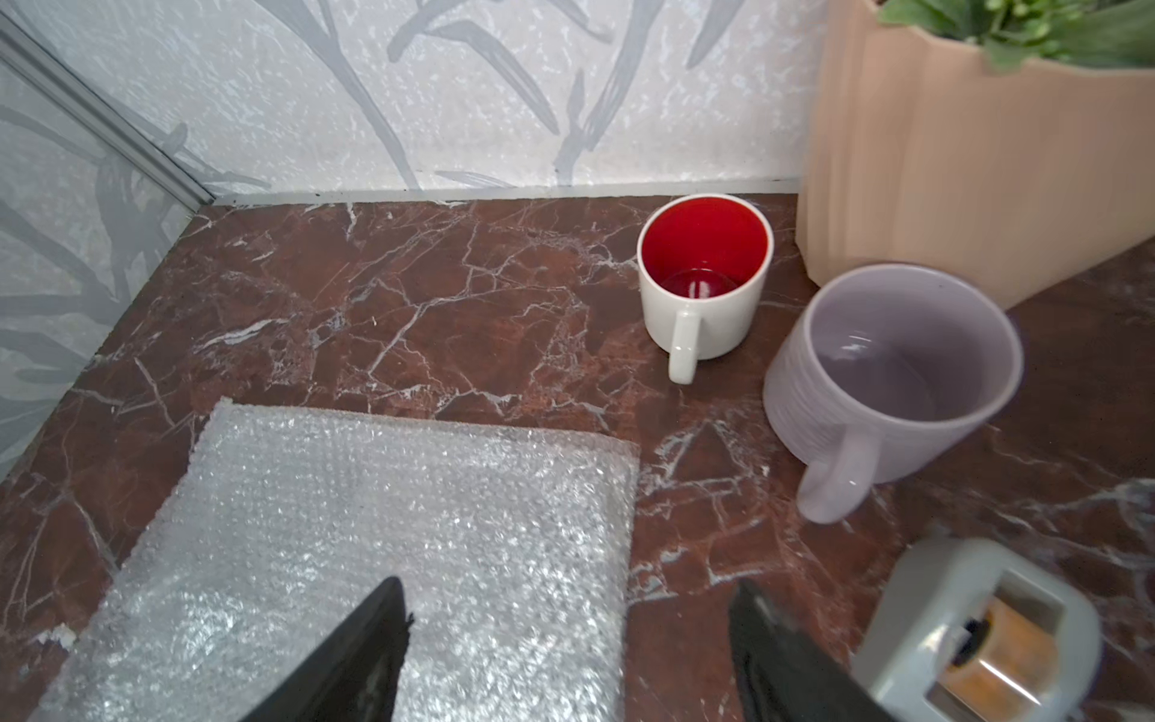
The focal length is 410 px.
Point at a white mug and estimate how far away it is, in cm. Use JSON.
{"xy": [703, 281], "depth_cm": 33.3}
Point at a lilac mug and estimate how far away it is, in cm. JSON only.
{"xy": [893, 381], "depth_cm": 27.8}
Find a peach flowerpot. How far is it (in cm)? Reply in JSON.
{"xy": [938, 174], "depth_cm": 18.5}
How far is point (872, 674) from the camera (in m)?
0.201
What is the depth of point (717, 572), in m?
0.257
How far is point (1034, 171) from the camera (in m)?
0.165
